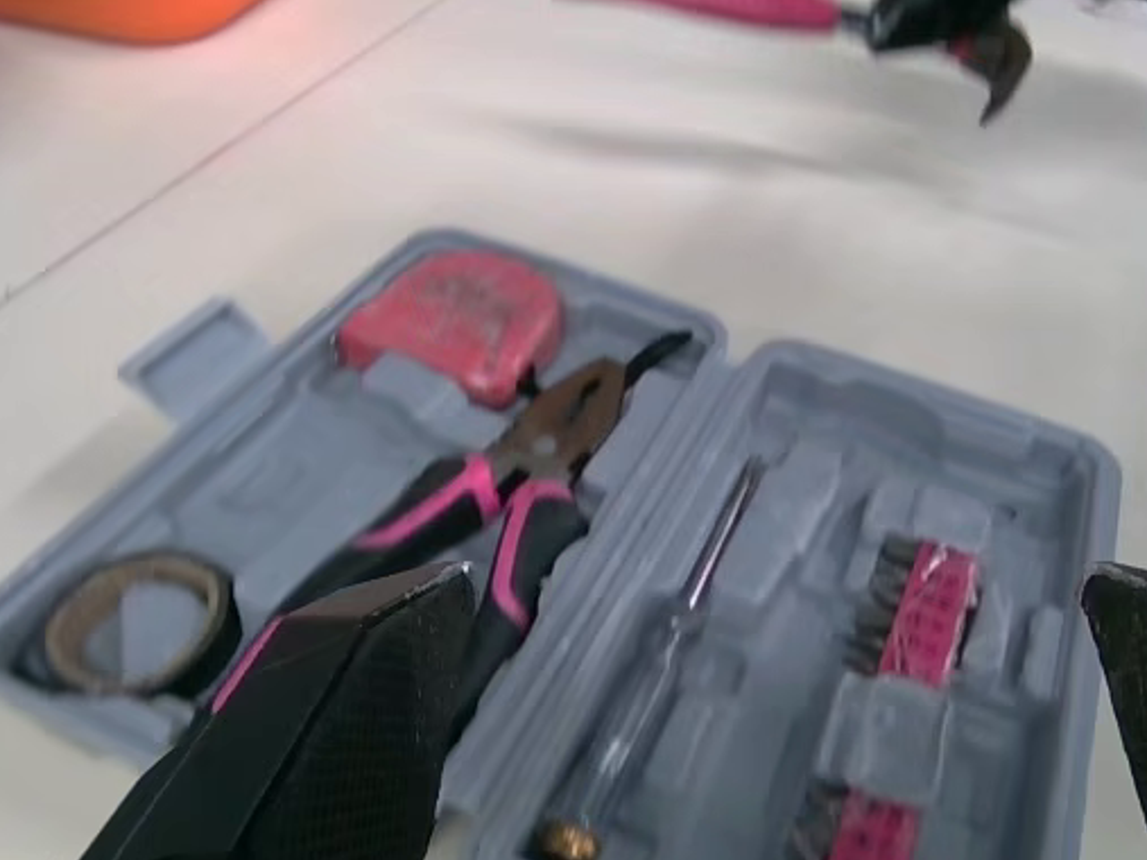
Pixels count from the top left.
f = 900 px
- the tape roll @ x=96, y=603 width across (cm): 4
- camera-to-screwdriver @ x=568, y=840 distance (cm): 19
